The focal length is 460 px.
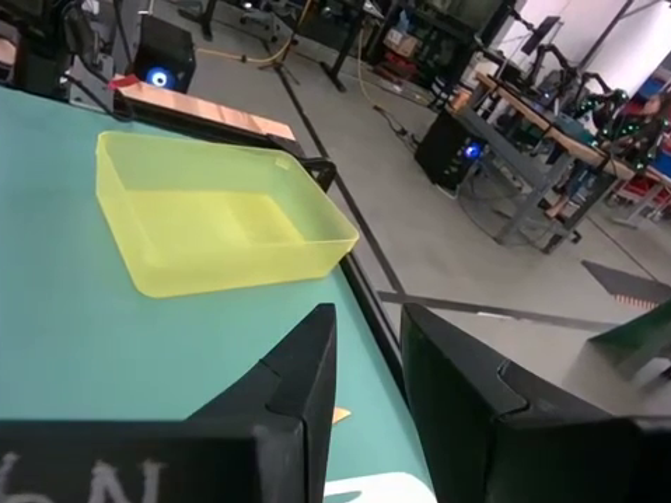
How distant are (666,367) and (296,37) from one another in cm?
442.7

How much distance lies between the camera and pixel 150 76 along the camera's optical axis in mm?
1896

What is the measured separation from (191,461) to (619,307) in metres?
3.962

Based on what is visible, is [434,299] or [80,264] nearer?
[80,264]

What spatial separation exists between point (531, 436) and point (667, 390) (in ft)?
10.981

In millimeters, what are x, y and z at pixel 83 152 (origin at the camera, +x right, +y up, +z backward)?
(-294, 116, -527)

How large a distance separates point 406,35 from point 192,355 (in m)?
5.683

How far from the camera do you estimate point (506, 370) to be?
0.242 feet

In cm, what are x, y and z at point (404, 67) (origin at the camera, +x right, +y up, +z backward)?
(84.1, 225.2, -556.9)

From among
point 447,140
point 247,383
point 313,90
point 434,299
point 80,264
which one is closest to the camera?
point 247,383

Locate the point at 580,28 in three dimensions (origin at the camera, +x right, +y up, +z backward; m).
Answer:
(2.035, 1.848, -3.740)

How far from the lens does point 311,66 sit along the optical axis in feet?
15.491

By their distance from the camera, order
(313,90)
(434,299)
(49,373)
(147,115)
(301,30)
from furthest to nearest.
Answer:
(301,30) > (313,90) > (434,299) > (147,115) > (49,373)

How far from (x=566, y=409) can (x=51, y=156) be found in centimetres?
56.8

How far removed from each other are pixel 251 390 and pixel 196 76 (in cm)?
347.8

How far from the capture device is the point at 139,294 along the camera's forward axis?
41.3 cm

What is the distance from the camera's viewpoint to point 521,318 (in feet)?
8.369

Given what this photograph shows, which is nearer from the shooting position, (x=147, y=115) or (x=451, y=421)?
(x=451, y=421)

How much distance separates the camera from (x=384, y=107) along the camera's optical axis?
15.560 feet

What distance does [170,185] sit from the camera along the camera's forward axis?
54.1 centimetres

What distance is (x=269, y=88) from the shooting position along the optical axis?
3.639m

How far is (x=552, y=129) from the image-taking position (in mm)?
3064

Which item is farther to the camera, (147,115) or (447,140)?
(447,140)
